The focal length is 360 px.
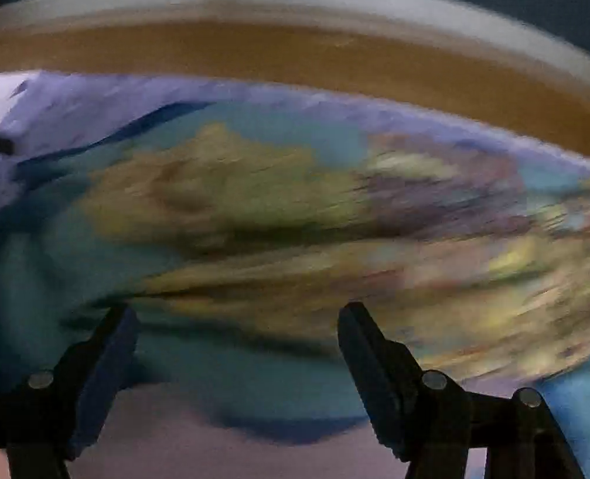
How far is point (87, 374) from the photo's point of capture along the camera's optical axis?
0.07m

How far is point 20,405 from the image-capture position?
56 millimetres

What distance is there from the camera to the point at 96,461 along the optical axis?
0.15 meters

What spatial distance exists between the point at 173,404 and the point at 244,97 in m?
0.35

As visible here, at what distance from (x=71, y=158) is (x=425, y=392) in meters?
0.37

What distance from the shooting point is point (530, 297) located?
25.2 cm

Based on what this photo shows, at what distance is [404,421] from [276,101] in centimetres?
39.5

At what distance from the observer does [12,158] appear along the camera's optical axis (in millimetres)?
305

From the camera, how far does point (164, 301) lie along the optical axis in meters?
0.23

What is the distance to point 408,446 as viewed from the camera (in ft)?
0.22

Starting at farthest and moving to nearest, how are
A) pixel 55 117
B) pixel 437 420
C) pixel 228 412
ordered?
pixel 55 117
pixel 228 412
pixel 437 420

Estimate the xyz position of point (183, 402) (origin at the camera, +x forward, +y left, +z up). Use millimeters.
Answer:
(185, 60, -95)

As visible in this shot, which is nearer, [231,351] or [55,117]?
[231,351]

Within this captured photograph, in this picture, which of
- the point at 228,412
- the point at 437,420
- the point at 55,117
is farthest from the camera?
the point at 55,117

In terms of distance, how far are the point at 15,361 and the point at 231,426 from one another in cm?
15.0

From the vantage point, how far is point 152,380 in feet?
0.62

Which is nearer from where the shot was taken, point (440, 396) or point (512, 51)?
point (440, 396)

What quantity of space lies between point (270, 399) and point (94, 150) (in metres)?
0.30

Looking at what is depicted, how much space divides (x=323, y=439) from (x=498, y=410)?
0.439ft

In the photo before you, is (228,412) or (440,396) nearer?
(440,396)

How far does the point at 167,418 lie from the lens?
0.18 m

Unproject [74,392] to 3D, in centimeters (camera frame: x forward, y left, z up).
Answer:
(6.5, 4.8, -3.6)

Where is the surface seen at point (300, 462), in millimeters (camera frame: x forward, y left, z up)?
(171, -9, -122)
